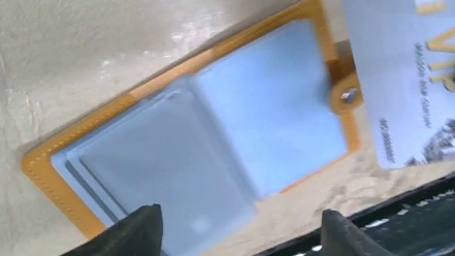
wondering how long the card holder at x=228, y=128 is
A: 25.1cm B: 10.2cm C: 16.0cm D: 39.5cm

C: 16.0cm

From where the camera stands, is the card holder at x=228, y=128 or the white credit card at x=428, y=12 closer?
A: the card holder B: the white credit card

B: the white credit card

